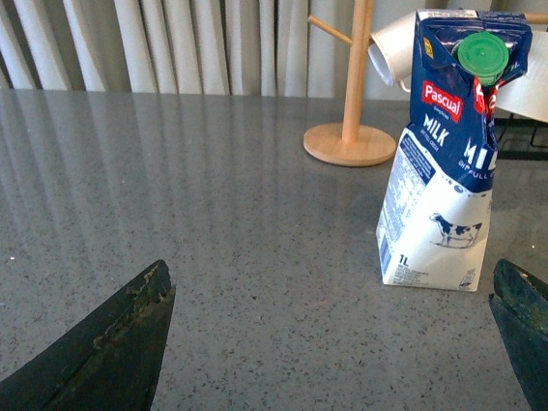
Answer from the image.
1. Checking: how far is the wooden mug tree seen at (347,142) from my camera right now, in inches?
Roughly 20.7 in
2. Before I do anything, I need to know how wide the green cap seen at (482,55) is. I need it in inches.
Roughly 1.2 in
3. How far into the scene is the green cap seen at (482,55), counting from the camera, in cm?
Roughly 23.2 cm
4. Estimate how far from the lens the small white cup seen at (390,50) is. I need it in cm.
Roughly 44.8 cm
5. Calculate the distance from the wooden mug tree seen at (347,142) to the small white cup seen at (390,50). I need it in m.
Roughly 0.132 m
